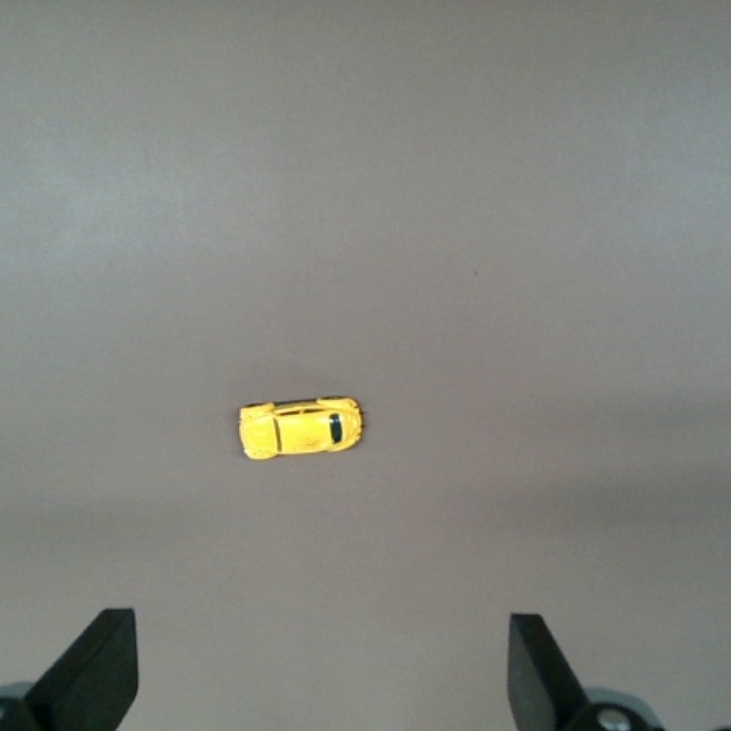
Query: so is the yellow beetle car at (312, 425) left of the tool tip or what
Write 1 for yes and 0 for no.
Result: 1
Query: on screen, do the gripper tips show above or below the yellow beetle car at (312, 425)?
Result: Below.
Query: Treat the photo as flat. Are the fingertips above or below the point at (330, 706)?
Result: Above.
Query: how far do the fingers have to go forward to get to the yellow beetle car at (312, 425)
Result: 36.9 centimeters.
